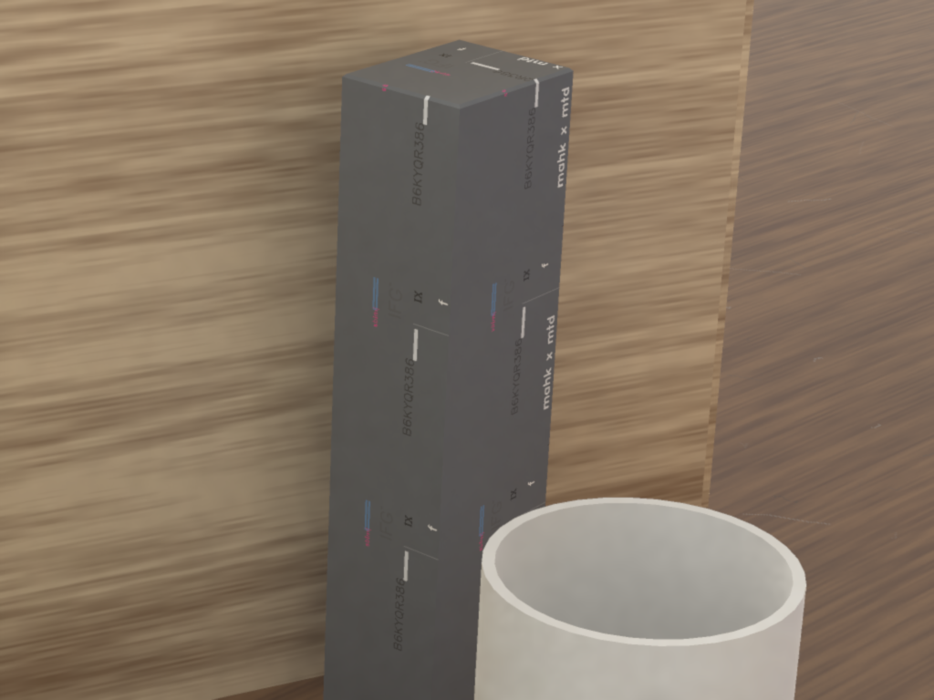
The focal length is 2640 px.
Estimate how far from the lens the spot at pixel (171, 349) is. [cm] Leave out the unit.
70

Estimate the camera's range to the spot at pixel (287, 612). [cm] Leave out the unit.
75

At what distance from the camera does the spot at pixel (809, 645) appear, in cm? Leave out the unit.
79

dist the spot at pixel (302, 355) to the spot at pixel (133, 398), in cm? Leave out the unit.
5

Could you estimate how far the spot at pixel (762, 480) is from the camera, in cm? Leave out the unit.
90

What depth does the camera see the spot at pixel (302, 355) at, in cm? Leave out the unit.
72

